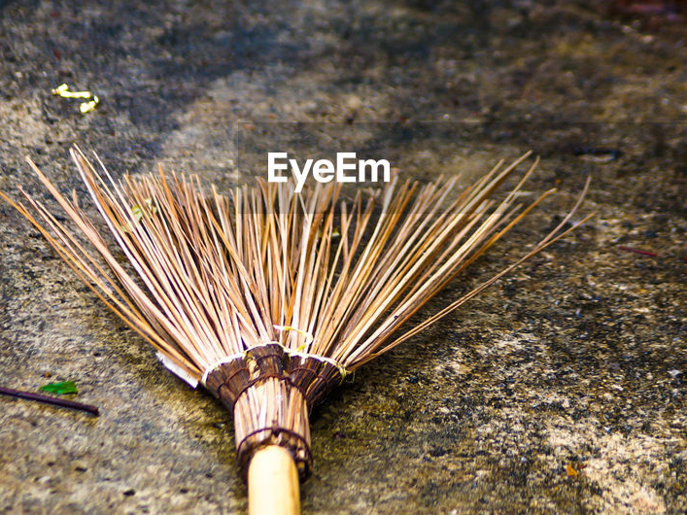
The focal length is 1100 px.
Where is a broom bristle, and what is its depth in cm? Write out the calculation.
Location: (277, 278)
Endpoints: (87, 283), (575, 223)
Size in pixels = sqrt((575 - 87)^2 + (283 - 223)^2) = 492 px
Physical size ≈ 31.9 cm
Depth = focal length * physical size / size in pixels = 1100 * 31.9 / 492 = 71.3 cm
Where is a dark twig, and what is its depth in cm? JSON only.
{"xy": [7, 391], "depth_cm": 65.8}
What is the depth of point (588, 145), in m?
0.923
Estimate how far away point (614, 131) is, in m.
0.938
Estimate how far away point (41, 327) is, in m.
0.706
